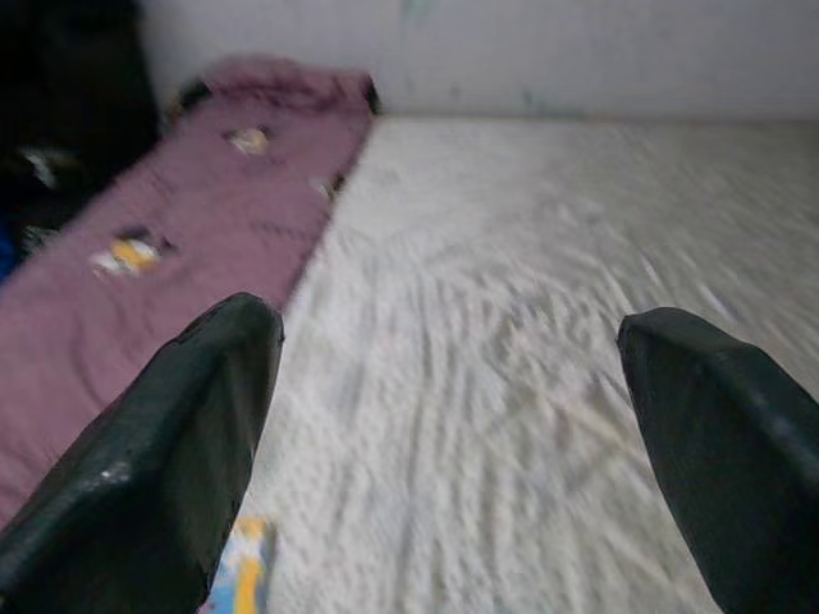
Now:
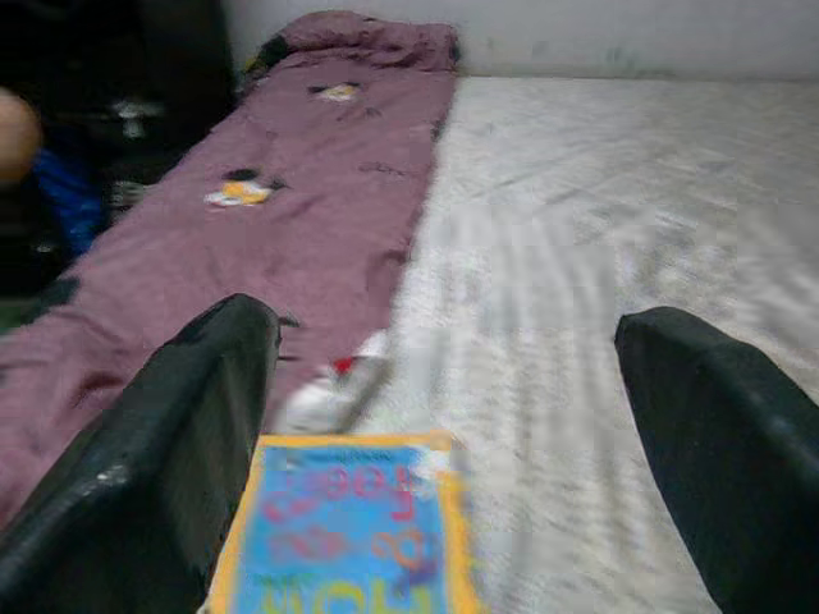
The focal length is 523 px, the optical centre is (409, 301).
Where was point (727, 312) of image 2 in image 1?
[558, 380]
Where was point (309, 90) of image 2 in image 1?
[221, 136]
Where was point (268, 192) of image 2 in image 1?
[154, 253]
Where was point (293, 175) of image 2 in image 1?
[183, 235]
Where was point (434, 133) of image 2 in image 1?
[336, 183]
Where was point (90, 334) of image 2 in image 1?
out of view
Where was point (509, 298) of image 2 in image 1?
[361, 368]
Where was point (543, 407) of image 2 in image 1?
[361, 486]
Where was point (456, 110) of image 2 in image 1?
[364, 156]
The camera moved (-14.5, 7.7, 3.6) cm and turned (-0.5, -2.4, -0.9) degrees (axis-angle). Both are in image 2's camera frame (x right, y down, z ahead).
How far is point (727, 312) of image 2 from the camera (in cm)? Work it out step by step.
Match in image 1: (558, 380)
Lens distortion: small
With the camera's turn undone = (558, 380) rotated by (0.5, 2.4, 0.9) degrees = (581, 379)
Disparity in x = 581 − 727 = -146 px
Pixels from centre = 581 − 409 = 172 px
Depth = (focal length × move right − pixels from centre × move ahead) / disparity = (523 × (-14.5) − 172 × 3.6) / (-146) = (-7583.5 − 619.2) / (-146) = -8202.7 / (-146) = 56.2 cm
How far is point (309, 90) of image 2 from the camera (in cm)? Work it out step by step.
Match in image 1: (221, 136)
Lens distortion: small
With the camera's turn undone = (221, 136) rotated by (0.5, 2.4, 0.9) degrees = (248, 131)
Disparity in x = 248 − 309 = -61 px
Pixels from centre = 248 − 409 = -161 px
Depth = (focal length × move right − pixels from centre × move ahead) / disparity = (523 × (-14.5) − (-161) × 3.6) / (-61) = (-7583.5 − (-579.6)) / (-61) = -7003.9 / (-61) = 114.8 cm
